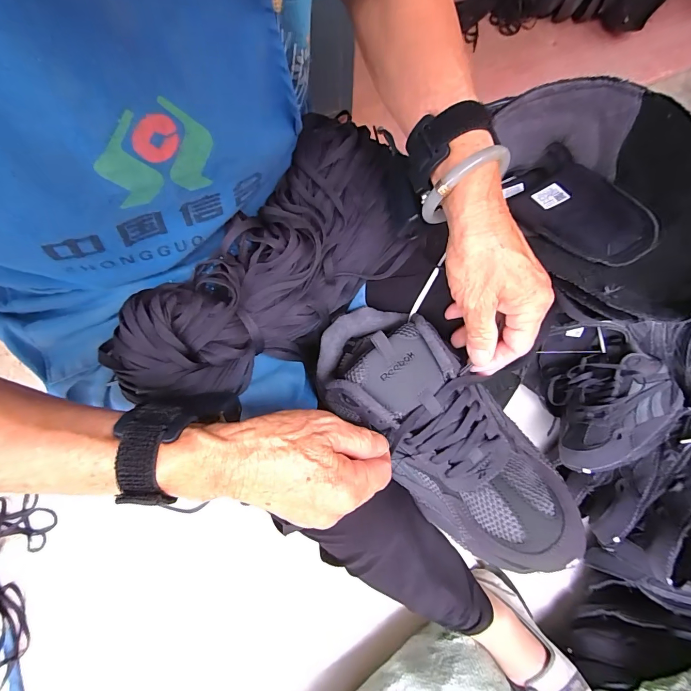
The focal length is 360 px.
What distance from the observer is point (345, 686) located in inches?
21.60

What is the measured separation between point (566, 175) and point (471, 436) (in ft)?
0.955

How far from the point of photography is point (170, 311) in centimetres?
26.5

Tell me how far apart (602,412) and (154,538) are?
0.778 m

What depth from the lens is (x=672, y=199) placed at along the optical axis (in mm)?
283

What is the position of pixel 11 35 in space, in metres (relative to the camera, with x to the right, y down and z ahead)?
(-0.122, -0.113, 0.131)

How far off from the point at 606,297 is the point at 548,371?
435 mm

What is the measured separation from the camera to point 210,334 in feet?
0.912

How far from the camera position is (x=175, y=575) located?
627 mm

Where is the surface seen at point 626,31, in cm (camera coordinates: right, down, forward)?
(76.4, -85.4, 97.6)

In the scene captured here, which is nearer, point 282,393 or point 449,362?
point 449,362

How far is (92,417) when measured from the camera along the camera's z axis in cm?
20.1

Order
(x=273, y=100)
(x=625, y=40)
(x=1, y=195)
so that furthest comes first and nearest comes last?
1. (x=625, y=40)
2. (x=273, y=100)
3. (x=1, y=195)

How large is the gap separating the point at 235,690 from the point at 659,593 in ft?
2.175

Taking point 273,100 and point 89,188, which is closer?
point 89,188

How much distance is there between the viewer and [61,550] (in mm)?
600

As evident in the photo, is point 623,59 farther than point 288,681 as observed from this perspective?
Yes

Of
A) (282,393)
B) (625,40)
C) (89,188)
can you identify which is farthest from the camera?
(625,40)

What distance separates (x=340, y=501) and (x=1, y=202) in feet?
0.766

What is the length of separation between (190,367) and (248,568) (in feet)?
1.811

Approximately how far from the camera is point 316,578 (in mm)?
645

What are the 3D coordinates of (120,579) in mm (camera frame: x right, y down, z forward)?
(-379, 393, 603)

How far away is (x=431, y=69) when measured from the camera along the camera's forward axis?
0.788 ft
